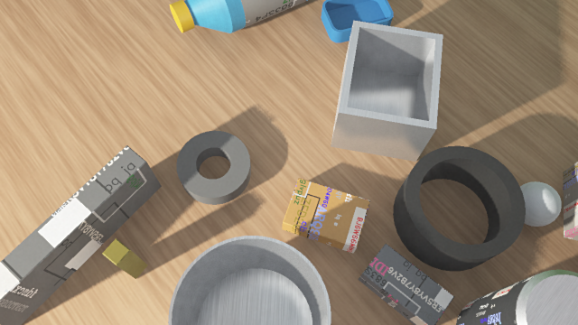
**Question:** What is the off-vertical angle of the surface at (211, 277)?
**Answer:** About 6 deg.

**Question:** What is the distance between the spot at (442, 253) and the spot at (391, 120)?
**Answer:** About 11.6 cm.

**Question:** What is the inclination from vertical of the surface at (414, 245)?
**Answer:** About 0 deg.

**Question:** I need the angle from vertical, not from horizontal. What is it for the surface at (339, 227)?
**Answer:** About 90 deg.

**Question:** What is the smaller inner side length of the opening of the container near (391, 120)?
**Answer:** About 7.0 cm.

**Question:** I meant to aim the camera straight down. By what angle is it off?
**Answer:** About 24 deg.

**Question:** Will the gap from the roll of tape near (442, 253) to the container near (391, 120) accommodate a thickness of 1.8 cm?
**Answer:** No.

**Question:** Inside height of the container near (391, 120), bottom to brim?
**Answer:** About 6.1 cm.

